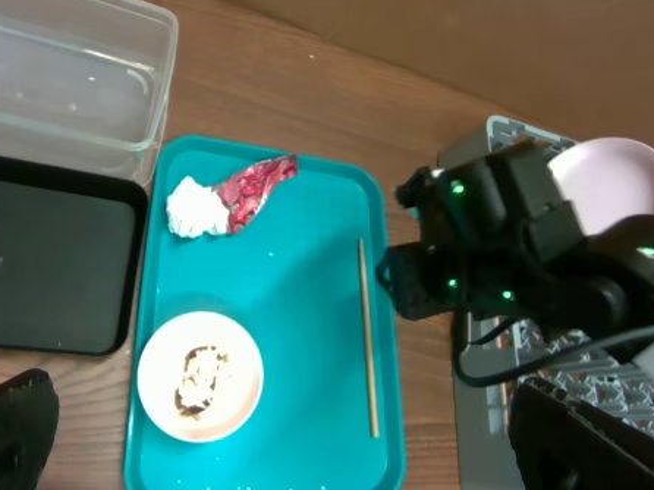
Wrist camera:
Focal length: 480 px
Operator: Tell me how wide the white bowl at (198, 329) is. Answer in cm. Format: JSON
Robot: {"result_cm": 12}
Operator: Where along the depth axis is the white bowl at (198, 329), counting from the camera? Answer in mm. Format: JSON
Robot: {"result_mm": 482}
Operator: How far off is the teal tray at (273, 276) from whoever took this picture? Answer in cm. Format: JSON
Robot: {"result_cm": 57}
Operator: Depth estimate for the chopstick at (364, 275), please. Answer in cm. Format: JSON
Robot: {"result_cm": 61}
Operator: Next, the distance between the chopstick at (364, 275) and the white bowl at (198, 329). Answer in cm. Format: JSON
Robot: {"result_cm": 23}
